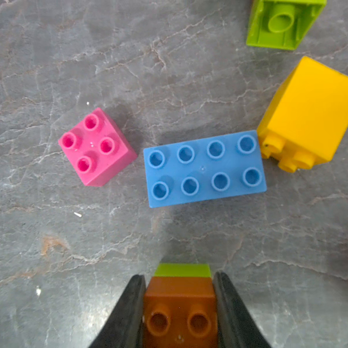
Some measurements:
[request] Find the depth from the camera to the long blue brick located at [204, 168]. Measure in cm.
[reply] approx. 10.7 centimetres
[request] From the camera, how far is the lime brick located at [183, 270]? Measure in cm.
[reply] approx. 11.0 centimetres
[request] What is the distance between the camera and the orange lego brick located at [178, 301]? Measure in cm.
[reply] approx. 8.1 centimetres
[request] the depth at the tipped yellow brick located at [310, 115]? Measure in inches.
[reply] approx. 3.6 inches
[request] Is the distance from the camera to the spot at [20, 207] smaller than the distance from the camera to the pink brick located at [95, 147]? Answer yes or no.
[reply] no
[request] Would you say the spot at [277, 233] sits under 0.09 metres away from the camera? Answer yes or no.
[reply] no
